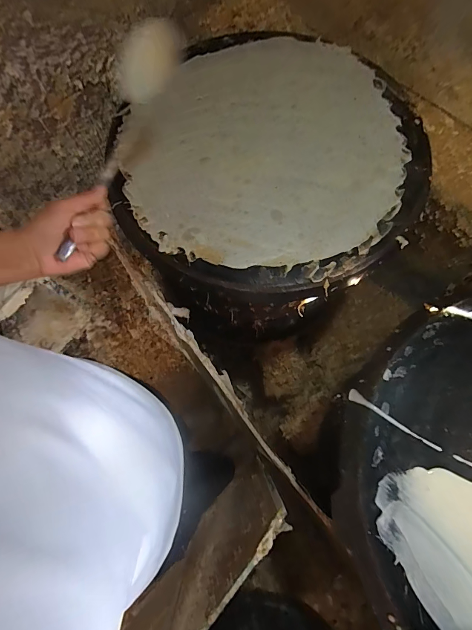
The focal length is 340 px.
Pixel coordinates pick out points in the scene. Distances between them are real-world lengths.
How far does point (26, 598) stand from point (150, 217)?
0.552 m

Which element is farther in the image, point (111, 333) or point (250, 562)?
point (111, 333)

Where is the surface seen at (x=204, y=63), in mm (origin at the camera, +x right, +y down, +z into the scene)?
(-66, -524, 710)

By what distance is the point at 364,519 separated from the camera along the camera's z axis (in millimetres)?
471

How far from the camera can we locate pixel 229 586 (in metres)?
0.543

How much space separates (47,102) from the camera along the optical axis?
2.593ft

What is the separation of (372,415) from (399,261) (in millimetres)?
740

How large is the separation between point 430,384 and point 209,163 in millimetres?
534

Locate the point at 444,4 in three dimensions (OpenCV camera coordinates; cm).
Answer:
(41.1, -60.9, 67.1)

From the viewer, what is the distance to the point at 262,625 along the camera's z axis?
27.45 inches

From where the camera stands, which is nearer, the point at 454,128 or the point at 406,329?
the point at 406,329

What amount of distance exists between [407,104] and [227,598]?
949 mm

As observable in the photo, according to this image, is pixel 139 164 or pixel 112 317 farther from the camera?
pixel 112 317

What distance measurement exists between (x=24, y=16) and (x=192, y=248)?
0.548m

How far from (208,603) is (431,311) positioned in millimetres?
616

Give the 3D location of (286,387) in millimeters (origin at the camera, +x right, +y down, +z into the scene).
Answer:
(147, 212, 994)

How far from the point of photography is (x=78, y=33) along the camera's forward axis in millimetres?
727

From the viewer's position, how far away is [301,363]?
3.264ft

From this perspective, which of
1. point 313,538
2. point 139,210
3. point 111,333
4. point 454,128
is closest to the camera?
point 139,210

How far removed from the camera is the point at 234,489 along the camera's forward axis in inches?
41.91

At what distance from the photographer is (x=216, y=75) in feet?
2.288

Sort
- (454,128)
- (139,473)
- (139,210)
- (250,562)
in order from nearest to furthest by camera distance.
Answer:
(139,473), (250,562), (139,210), (454,128)

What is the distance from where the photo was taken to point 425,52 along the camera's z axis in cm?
75.1
